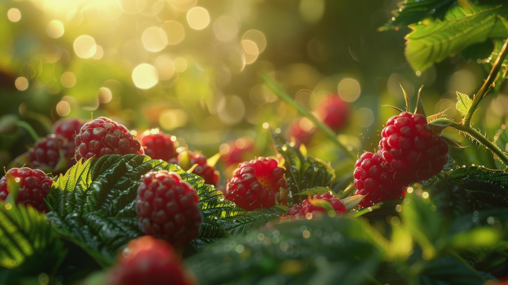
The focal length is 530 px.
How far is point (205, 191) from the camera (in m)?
0.159
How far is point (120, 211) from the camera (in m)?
0.145
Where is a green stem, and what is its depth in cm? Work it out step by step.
Position in the image: (305, 113)
Opposite edges: (261, 75), (356, 158)
Span in pixels = sqrt((356 - 261)^2 + (158 - 75)^2) = 126 px
True span: about 5.2 cm
Depth = focal length * true span / span in pixels = 530 * 5.2 / 126 = 21.9 cm
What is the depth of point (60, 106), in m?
0.300
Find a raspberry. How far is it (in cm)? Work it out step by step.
Position in the image: (168, 207)
Opposite edges: (146, 173), (189, 240)
Span in pixels = sqrt((189 - 146)^2 + (240 - 173)^2) = 80 px
True span: about 2.0 cm
Depth = focal length * true span / span in pixels = 530 * 2.0 / 80 = 13.2 cm
